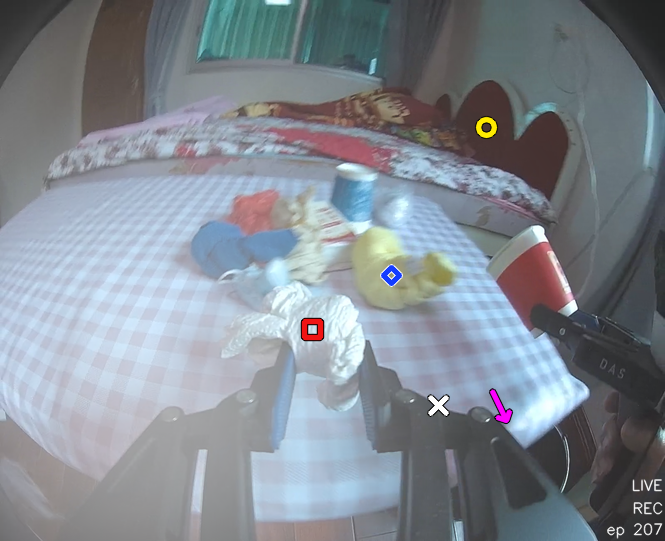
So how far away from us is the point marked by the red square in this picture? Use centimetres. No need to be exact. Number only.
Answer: 11
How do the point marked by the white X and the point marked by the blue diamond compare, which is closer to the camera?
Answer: point marked by the white X
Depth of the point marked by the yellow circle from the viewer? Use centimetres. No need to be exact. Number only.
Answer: 105
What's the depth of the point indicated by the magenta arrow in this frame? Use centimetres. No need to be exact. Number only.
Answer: 15
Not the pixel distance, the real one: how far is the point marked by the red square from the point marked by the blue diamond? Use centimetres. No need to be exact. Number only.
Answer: 12
